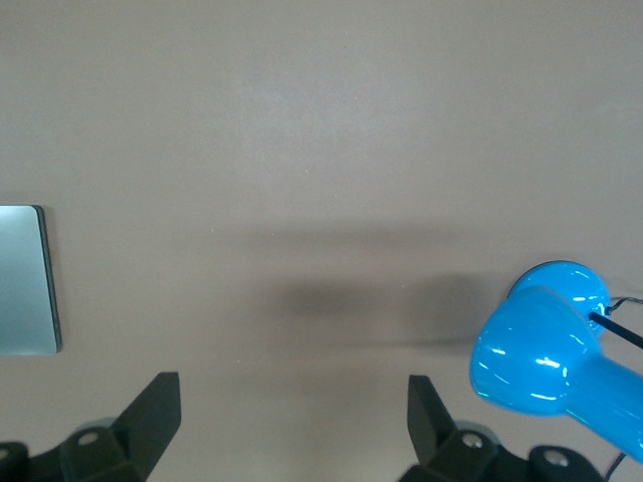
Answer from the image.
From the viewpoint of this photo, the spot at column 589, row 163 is 49.9 centimeters away.
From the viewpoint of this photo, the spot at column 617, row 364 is 28.1 centimeters away.
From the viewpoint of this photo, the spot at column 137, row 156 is 50.1 centimeters away.
